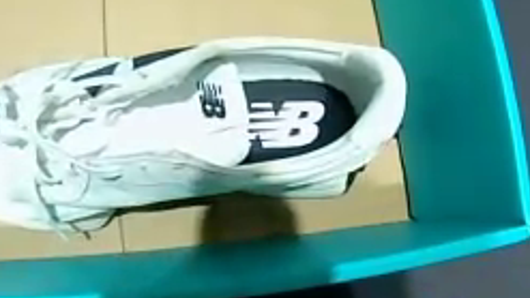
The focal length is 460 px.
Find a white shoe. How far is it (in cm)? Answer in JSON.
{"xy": [164, 133], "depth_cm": 22.5}
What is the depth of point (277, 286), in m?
0.180
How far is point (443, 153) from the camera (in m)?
0.279
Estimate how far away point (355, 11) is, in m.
0.344
